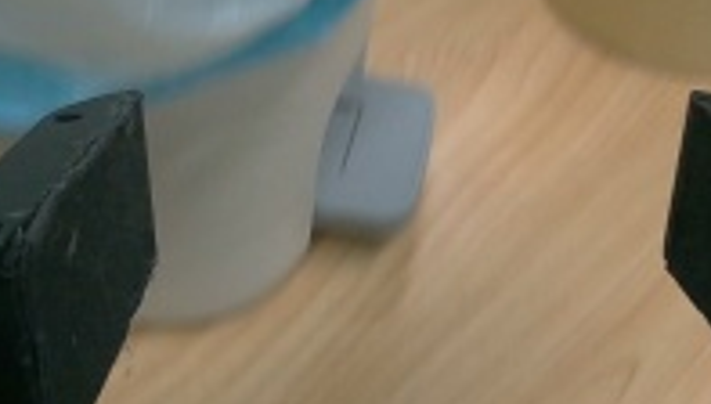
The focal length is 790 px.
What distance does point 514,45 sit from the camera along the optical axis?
0.369 meters

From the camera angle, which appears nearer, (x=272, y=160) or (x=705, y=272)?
(x=705, y=272)

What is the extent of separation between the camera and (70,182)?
8.4 centimetres

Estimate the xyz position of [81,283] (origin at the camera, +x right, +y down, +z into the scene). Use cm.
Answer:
(-3.0, 0.9, 8.6)

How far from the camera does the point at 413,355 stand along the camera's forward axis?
26.6 cm

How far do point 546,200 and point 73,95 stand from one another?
21.0 centimetres

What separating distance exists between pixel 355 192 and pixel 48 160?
18.4 cm

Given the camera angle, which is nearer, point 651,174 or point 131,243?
point 131,243

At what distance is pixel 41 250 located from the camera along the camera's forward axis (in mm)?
77

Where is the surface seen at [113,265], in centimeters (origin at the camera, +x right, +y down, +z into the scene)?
(-3.0, 0.8, 9.6)

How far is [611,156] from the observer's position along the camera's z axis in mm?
327

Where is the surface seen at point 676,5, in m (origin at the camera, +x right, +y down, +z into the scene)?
(0.138, -0.085, 0.332)

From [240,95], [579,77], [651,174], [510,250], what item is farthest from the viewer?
[579,77]

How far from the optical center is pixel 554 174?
31.9 centimetres

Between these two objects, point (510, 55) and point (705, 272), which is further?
point (510, 55)

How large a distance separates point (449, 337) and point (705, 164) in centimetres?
17.6

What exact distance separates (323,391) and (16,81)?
0.496 ft

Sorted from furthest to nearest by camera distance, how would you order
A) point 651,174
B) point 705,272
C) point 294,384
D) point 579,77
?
point 579,77 > point 651,174 > point 294,384 > point 705,272

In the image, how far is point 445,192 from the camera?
310 millimetres

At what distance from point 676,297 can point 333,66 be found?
0.159 m

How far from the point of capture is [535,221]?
0.993 feet

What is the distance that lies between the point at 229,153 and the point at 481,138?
15.5cm

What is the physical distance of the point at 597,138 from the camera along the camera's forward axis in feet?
1.093
